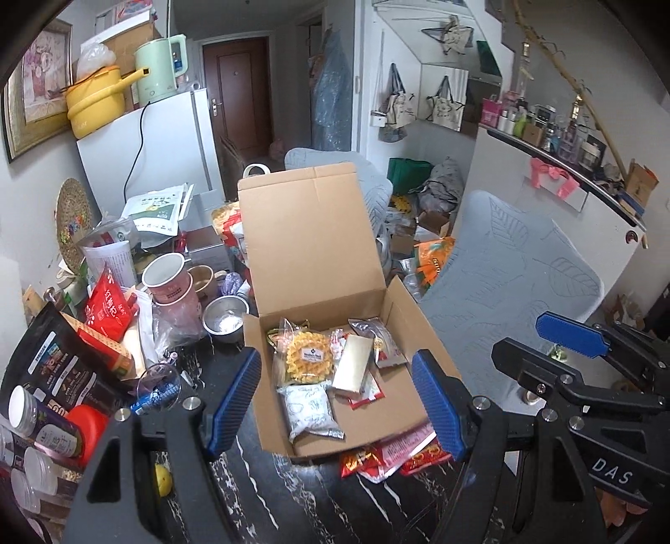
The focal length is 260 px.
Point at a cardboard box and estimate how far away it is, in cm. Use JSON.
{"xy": [315, 267], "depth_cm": 43.1}
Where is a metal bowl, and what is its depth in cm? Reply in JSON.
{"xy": [224, 314], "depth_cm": 49.3}
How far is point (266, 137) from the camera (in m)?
3.243
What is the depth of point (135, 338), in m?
0.358
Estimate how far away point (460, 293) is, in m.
0.640
